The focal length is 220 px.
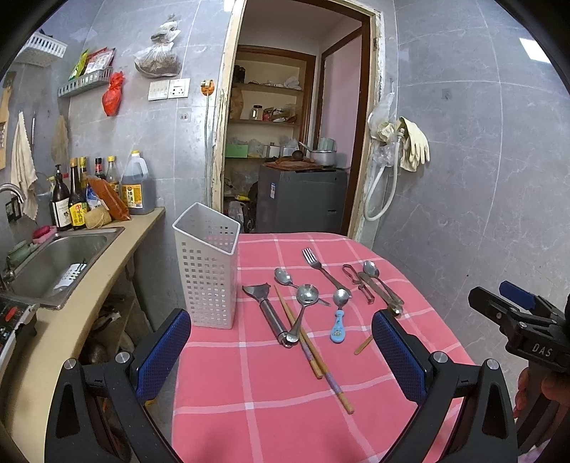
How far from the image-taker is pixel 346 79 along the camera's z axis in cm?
125.7

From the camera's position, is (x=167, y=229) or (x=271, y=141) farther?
(x=271, y=141)

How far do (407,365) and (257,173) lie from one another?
2.15 m

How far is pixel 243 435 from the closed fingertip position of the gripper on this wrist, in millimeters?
169

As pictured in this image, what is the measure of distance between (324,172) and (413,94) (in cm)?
75.5

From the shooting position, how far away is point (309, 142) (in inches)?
77.43

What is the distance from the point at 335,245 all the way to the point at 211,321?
0.41m

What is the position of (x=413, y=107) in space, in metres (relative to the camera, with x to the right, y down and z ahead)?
(0.621, -0.664, 0.731)

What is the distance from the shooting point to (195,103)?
0.67 meters

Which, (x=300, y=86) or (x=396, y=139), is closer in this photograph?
(x=396, y=139)

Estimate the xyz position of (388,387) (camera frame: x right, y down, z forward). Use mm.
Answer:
(143, 187, 226)

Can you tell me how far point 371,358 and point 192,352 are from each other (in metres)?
0.26

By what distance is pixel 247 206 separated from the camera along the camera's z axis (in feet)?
6.32

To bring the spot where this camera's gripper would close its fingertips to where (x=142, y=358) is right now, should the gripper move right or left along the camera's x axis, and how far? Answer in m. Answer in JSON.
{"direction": "left", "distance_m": 0.052}

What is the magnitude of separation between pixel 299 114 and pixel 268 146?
0.48 m

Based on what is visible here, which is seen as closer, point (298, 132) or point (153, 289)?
point (153, 289)

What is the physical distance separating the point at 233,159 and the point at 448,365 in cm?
218.4

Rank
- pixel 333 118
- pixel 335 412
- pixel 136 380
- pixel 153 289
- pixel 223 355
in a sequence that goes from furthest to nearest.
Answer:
1. pixel 333 118
2. pixel 153 289
3. pixel 223 355
4. pixel 335 412
5. pixel 136 380

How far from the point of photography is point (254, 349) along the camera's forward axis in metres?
0.29

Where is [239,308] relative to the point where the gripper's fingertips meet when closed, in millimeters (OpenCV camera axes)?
(-73, 71, 239)

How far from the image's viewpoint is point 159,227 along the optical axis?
853mm

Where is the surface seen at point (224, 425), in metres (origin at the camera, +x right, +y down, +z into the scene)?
(-0.061, 0.190, 0.173)

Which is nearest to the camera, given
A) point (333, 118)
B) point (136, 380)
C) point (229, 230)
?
point (136, 380)

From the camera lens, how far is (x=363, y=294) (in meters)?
0.42

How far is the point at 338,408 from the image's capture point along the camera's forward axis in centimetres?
19.9

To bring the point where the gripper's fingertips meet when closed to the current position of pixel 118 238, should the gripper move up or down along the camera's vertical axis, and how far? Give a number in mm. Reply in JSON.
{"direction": "up", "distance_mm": 65}

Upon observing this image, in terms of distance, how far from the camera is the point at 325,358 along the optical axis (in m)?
0.28
